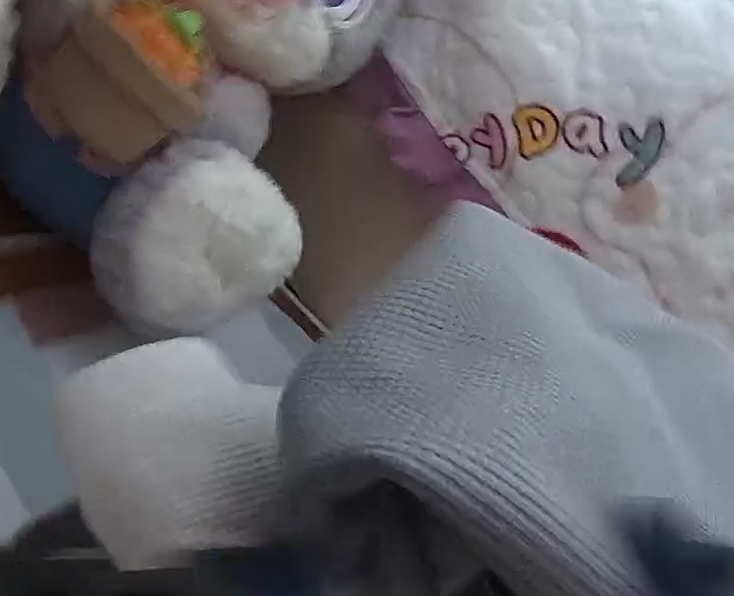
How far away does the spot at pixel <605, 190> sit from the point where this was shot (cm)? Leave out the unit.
46.4
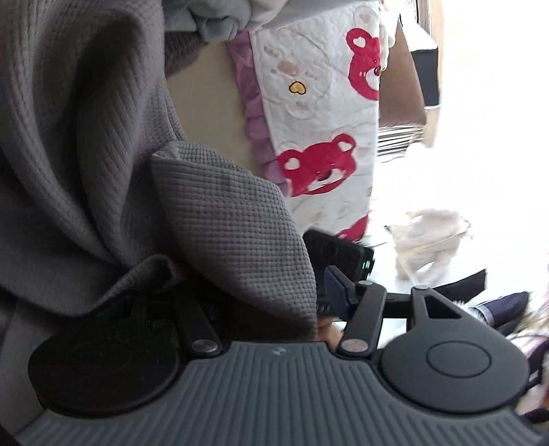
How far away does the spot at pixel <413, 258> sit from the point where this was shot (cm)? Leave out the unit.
155.4
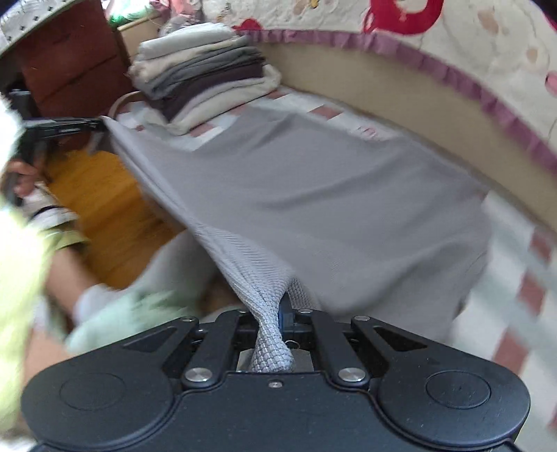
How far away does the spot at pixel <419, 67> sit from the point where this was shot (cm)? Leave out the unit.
37.7
